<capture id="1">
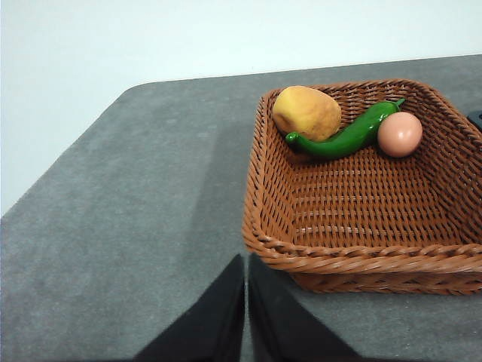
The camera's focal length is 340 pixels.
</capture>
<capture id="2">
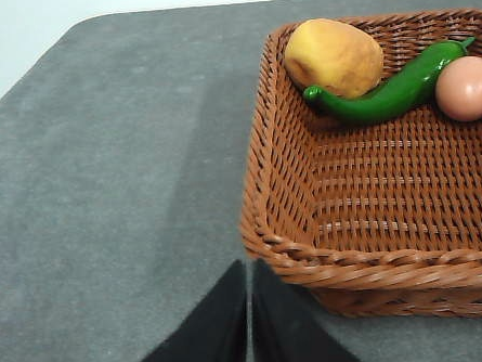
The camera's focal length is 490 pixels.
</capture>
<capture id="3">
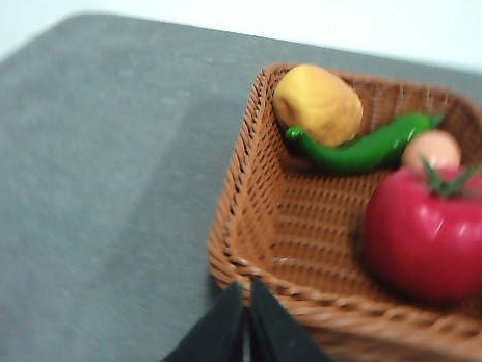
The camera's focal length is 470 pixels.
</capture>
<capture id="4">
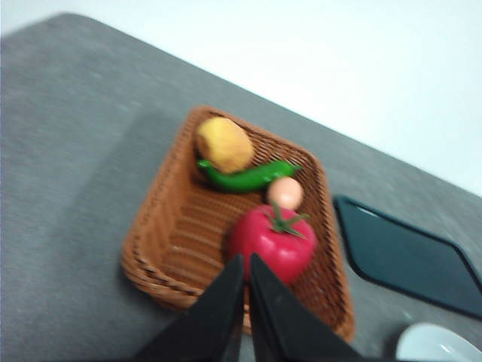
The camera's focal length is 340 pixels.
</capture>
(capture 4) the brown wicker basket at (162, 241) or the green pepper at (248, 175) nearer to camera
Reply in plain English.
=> Should be the brown wicker basket.
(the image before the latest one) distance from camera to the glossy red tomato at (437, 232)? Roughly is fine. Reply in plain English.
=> Estimated at 24 cm.
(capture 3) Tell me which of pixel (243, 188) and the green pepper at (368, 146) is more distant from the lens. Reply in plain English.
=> That's the green pepper at (368, 146).
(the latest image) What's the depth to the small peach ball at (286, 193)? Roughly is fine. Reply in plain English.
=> The small peach ball at (286, 193) sits about 42 cm away.
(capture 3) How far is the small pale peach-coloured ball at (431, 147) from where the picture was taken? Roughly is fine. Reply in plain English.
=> About 37 cm from the camera.
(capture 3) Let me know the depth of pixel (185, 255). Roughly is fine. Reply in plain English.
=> Its depth is about 30 cm.
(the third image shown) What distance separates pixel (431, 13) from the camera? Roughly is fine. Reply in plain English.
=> Somewhere near 67 cm.
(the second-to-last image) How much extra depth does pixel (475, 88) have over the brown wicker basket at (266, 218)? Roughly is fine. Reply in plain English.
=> Around 34 cm deeper.
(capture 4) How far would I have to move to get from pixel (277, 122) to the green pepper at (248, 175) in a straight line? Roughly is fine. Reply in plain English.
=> About 30 cm, straight-line.
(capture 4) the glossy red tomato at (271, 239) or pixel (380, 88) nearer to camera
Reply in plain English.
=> The glossy red tomato at (271, 239) is closest.
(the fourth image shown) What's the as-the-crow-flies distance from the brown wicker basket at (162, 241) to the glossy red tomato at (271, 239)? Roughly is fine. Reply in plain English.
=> Roughly 10 cm.
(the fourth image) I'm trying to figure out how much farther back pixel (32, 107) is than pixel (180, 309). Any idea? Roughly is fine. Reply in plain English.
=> 12 cm farther.
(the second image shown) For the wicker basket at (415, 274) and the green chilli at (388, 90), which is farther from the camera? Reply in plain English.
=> That would be the green chilli.
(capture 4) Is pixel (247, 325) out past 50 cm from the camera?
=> no
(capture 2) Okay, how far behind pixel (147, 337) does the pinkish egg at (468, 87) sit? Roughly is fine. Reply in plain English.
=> I'd say 9 cm.
